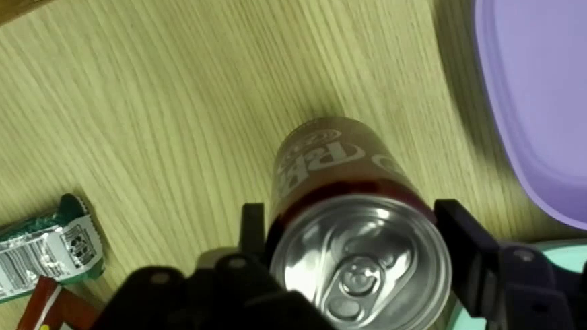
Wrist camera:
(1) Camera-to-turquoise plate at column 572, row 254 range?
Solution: 0.295 m
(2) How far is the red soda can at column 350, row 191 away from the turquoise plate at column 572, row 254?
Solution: 0.210 m
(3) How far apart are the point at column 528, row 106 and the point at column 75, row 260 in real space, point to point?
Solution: 0.262 m
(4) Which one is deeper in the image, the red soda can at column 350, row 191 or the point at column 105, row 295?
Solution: the point at column 105, row 295
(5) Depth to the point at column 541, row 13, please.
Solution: 0.256 m
